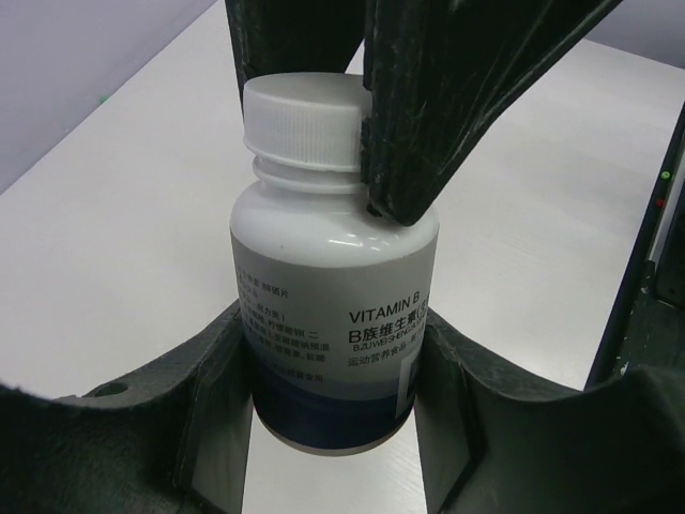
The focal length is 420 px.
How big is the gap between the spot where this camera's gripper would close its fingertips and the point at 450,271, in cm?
32.8

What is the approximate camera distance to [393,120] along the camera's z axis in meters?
0.069

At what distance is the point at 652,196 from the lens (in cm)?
48.8

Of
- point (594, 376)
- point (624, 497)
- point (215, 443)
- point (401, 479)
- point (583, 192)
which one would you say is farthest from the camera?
point (583, 192)

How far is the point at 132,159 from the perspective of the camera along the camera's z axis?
0.546 metres

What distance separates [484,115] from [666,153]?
58.1 centimetres

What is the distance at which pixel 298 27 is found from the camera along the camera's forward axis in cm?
9.9

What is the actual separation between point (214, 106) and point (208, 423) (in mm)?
572

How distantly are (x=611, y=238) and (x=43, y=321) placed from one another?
63.1 centimetres

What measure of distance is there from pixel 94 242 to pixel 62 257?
39 mm

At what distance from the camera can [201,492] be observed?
0.083m

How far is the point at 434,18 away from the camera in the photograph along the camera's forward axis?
0.205ft

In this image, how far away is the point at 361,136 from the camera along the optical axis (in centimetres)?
7.7

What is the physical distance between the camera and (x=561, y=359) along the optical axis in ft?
1.342

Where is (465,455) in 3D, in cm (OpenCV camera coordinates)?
(2.3, 3.6, 7.7)

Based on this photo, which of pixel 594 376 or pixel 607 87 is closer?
pixel 594 376

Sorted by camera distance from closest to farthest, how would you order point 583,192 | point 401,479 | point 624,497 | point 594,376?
point 624,497
point 401,479
point 594,376
point 583,192

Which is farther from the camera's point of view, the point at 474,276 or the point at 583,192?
the point at 583,192

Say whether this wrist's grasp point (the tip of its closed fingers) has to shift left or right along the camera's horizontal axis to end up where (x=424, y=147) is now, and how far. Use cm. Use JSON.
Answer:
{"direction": "right", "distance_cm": 1.8}

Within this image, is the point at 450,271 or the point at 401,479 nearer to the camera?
the point at 401,479

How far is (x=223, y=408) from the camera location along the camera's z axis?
9.7 cm

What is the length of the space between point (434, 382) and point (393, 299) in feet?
0.087

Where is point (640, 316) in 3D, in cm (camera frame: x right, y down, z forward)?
(30.2, 5.8, 42.3)

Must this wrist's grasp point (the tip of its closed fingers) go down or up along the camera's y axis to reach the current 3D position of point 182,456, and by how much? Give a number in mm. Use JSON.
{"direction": "down", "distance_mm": 17}

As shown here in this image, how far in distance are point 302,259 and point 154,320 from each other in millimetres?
415

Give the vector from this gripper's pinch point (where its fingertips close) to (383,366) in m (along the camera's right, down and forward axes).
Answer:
(0.013, 0.007, -0.051)

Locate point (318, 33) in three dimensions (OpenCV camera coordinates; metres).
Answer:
(-0.006, -0.056, 0.103)
